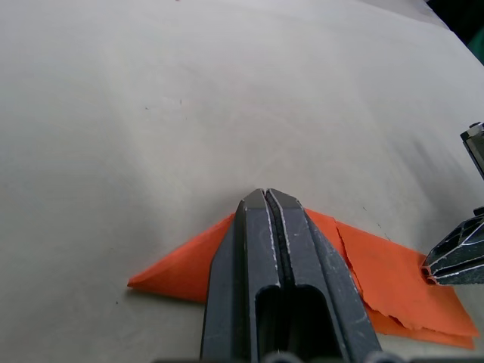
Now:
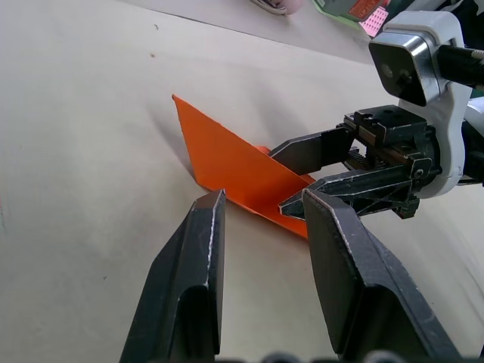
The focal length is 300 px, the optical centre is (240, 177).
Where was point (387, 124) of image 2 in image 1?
out of view
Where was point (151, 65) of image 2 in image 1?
[177, 12]
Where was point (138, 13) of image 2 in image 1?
out of view
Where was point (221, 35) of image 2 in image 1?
out of view
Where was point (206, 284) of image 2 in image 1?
on the gripper
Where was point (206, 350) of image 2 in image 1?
on the gripper
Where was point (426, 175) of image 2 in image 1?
out of view
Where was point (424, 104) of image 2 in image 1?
out of view
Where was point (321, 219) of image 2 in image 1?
on the gripper
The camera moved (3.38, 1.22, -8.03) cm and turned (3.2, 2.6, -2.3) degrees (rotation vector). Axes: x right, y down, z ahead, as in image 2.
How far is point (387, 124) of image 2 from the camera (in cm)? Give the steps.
Match in image 1: out of view, so can't triangulate
Depth by eye ≈ 18.0 cm
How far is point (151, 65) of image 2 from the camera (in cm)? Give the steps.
Match in image 1: (177, 12)
Lens distortion: small
With the camera's turn undone = (177, 12) rotated by (-3.2, -2.6, 2.3) degrees = (171, 29)
Shift in y = 29 - 65 = -36 px
Pixels from centre = 29 - 177 = -148 px
Depth = (focal length × move down - pixels from centre × move ahead) / shift = (300 × 1.22 - (-148) × (-8.03)) / (-36) = (366 - 1188.44) / (-36) = -822.44 / (-36) = 22.8 cm
